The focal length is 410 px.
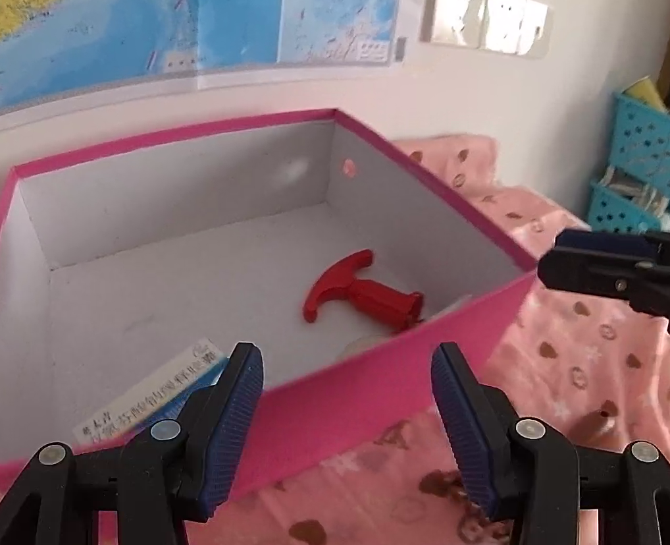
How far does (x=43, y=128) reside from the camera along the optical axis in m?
0.253

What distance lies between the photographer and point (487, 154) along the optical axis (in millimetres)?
507

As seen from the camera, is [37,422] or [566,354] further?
[566,354]

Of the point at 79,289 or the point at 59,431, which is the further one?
the point at 79,289

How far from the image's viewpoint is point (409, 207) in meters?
0.305

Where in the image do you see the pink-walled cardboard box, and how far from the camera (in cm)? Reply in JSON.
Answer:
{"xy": [384, 377], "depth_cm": 18.0}

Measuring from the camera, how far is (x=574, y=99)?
1.940 ft

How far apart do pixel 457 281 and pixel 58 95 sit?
13.55 inches

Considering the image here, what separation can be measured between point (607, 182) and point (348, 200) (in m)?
0.723

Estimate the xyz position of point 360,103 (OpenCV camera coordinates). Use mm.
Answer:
(27, -180, 404)

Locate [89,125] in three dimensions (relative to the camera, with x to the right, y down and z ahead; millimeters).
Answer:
(-206, -118, 277)

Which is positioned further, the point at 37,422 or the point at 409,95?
the point at 409,95

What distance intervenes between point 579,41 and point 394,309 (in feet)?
1.960

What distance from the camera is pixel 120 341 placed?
26.1cm

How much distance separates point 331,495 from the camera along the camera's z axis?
8.09 inches

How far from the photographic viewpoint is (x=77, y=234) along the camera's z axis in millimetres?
291

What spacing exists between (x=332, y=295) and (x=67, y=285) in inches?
8.87

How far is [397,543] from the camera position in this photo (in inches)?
7.25
